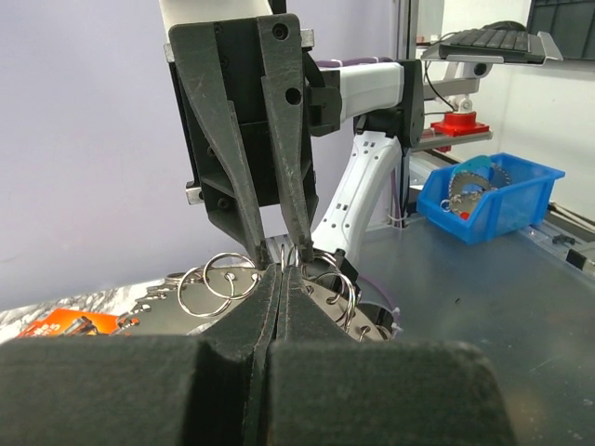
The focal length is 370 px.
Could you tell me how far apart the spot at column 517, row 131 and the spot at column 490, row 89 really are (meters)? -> 0.406 m.
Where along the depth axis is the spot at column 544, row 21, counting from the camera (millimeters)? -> 2097 mm.
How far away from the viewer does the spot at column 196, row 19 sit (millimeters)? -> 176 mm.
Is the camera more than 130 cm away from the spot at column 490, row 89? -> Yes.
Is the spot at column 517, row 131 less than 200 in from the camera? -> Yes.
